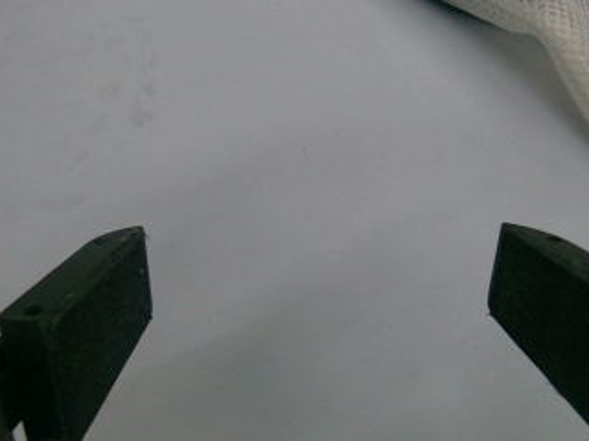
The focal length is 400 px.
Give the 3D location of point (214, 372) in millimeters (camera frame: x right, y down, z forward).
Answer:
(-27, 50, 131)

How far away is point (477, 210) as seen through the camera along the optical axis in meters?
0.17

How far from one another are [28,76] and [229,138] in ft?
0.42

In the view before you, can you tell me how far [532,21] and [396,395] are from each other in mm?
178

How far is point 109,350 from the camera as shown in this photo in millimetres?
75

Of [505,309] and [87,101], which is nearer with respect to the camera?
[505,309]

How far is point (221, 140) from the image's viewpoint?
18.7cm

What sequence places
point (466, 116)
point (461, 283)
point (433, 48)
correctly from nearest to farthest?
1. point (461, 283)
2. point (466, 116)
3. point (433, 48)

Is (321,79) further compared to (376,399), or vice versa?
(321,79)

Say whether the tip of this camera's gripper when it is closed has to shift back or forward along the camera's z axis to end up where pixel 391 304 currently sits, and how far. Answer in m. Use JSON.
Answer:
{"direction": "forward", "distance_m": 0.030}

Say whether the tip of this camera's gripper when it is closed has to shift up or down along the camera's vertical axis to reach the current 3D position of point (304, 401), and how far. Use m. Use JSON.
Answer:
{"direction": "down", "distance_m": 0.050}

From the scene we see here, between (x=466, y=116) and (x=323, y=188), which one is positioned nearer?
(x=323, y=188)

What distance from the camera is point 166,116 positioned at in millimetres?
196

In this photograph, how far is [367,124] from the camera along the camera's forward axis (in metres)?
0.19

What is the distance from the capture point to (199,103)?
0.660ft

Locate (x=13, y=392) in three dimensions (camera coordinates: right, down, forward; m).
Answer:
(-0.043, 0.027, 0.059)

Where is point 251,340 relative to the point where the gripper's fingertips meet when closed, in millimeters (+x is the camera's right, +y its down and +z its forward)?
(-20, 34, 23)

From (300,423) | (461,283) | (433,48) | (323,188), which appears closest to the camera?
(300,423)

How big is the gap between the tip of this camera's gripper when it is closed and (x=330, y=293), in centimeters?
3.8

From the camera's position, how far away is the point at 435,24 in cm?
23.8

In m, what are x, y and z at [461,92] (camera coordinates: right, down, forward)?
(0.084, -0.065, 0.205)

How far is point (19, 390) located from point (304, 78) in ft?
0.62

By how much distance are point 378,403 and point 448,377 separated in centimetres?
2.5

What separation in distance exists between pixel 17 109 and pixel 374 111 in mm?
183

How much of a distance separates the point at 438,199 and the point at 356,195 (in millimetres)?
34

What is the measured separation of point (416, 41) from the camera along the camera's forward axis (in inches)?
9.01

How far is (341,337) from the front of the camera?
137mm
